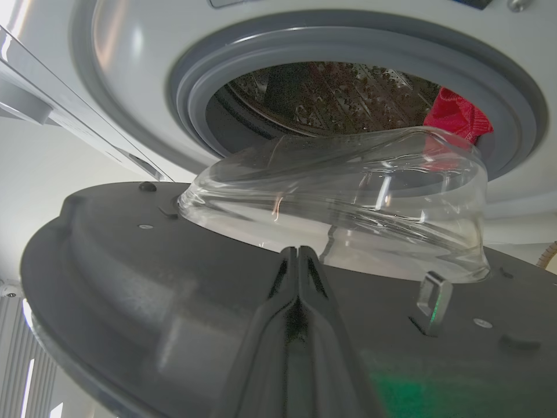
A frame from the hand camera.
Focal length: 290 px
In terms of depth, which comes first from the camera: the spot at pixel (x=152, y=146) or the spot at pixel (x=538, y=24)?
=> the spot at pixel (x=538, y=24)
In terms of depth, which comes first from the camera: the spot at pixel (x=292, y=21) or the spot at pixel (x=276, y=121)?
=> the spot at pixel (x=292, y=21)
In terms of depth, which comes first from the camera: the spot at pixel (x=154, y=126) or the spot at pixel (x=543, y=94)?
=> the spot at pixel (x=543, y=94)
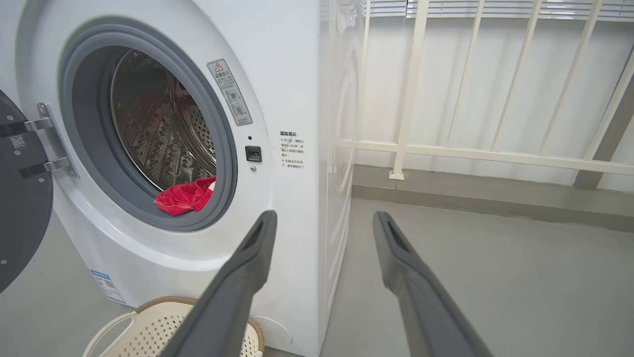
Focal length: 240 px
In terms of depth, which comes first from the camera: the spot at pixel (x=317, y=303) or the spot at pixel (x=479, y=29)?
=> the spot at pixel (x=317, y=303)
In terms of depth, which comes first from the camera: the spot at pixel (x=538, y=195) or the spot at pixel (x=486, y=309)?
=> the spot at pixel (x=486, y=309)
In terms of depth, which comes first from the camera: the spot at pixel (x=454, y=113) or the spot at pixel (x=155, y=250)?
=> the spot at pixel (x=155, y=250)
